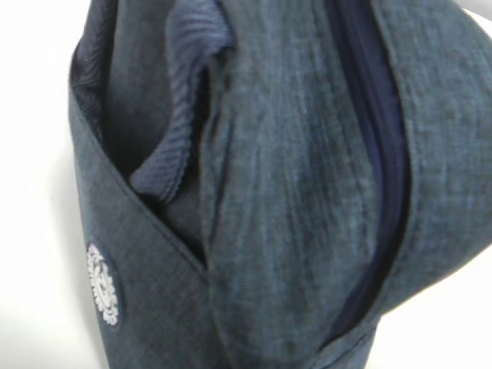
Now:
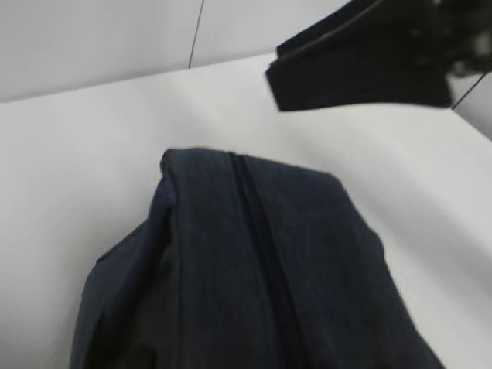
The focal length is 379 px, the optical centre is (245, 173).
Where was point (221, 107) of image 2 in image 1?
out of view
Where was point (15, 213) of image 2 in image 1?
out of view
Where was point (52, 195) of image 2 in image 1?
out of view
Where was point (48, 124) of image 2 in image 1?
out of view
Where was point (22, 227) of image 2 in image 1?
out of view
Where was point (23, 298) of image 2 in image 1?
out of view
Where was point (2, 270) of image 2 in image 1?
out of view
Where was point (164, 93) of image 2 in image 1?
out of view
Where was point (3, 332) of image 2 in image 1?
out of view
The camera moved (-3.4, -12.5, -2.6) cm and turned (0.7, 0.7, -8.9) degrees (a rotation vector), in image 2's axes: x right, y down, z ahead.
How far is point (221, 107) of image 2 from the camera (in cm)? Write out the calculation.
Match in image 1: out of view, so can't triangulate
Depth ~ 45.7 cm
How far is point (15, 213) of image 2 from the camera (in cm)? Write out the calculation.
Match in image 1: out of view, so can't triangulate
Depth ~ 32.4 cm
